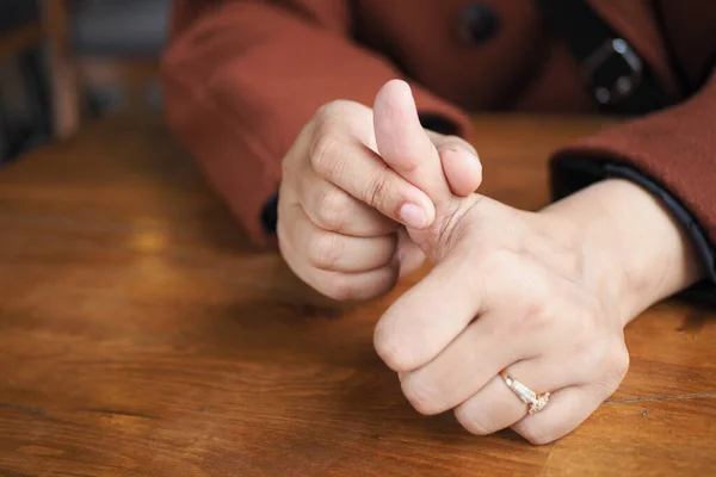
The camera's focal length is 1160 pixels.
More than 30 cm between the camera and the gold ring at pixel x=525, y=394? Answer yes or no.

Yes

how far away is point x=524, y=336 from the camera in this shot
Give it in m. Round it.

It's about 0.37 m away.

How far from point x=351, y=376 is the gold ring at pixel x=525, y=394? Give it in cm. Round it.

Roughly 7 cm.

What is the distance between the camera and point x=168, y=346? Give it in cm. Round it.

I'd say 45 cm.

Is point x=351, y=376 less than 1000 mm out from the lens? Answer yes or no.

Yes

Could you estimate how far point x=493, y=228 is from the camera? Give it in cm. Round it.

Its depth is about 39 cm.

